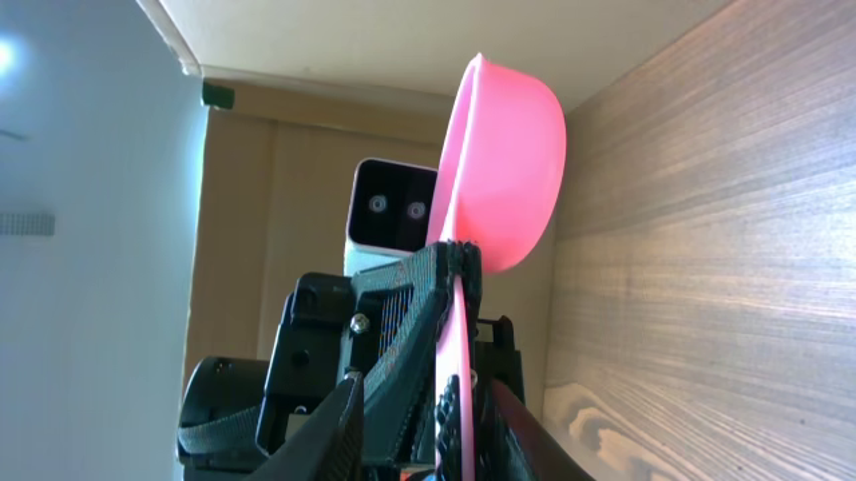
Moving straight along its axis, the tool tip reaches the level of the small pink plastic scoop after 5 cm.
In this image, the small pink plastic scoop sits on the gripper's right.
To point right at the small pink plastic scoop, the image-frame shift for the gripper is up.
